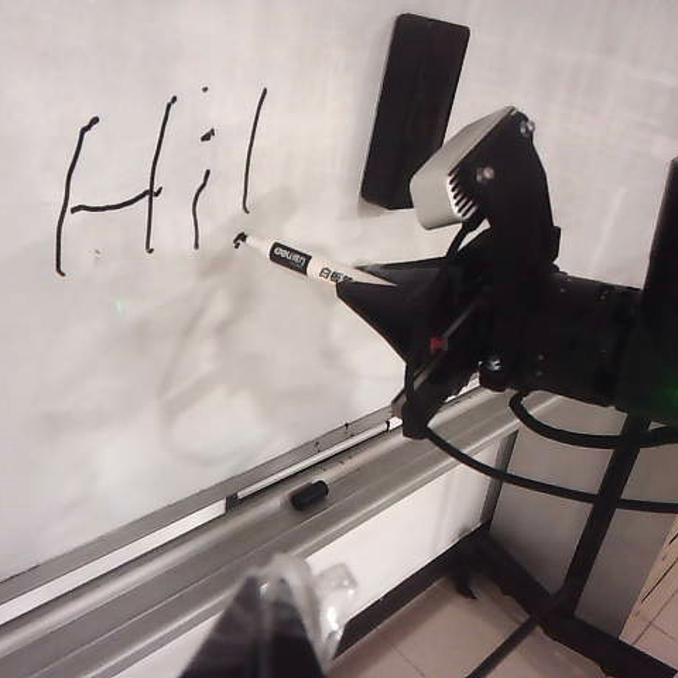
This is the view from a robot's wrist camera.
Query: how to center the jaws on the black eraser @ (427,52)? left or right, up or down, how much
Result: right by 0.072 metres, up by 0.040 metres
Query: gripper axis vs the marker @ (317,267): inside 0.03 metres?
Result: nope
Query: Measured only along the gripper's pointing direction, how far away from the fingertips is the whiteboard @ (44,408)?
Result: 0.235 metres
